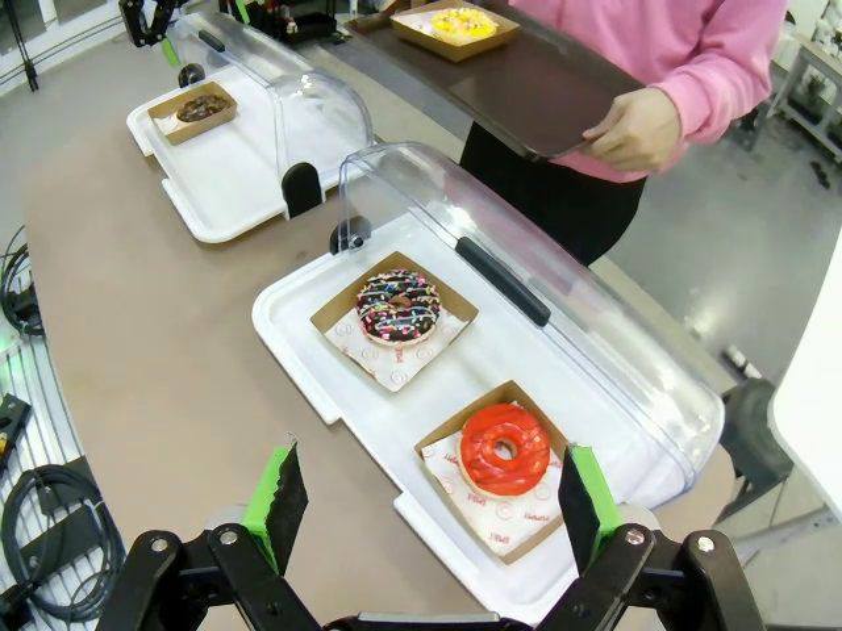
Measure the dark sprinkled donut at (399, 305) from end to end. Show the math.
True size ≈ 9.1 cm
Opposite edges: (357, 307), (440, 307)
Size in pixels = 440 - 357 = 83 px
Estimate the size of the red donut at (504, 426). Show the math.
True size ≈ 8.9 cm
Opposite edges: (459, 449), (549, 449)
Size in pixels = 549 - 459 = 90 px
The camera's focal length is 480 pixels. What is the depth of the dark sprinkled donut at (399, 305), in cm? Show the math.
Depth = focal length × true size / size in pixels = 480 × 9.1 / 83 = 52.6 cm
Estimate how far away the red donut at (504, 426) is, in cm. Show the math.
Depth = focal length × true size / size in pixels = 480 × 8.9 / 90 = 47.5 cm
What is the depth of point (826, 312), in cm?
67.9
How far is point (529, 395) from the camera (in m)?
0.512
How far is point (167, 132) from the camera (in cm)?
71.9
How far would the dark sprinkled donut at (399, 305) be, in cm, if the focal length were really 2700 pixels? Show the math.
Depth = focal length × true size / size in pixels = 2700 × 9.1 / 83 = 296.0 cm
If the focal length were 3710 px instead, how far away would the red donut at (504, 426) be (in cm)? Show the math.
Depth = focal length × true size / size in pixels = 3710 × 8.9 / 90 = 366.9 cm
